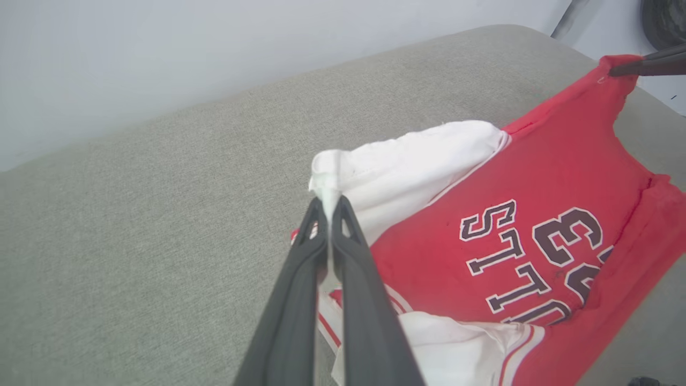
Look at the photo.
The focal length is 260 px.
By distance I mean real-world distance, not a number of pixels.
Judging from the image, how far is the spot at pixel <599, 357> from the spot at pixel <65, 357>? -> 435 mm
depth check: the garment at pixel <563, 182> vs the spot at pixel <209, 132>, which is farther -> the spot at pixel <209, 132>
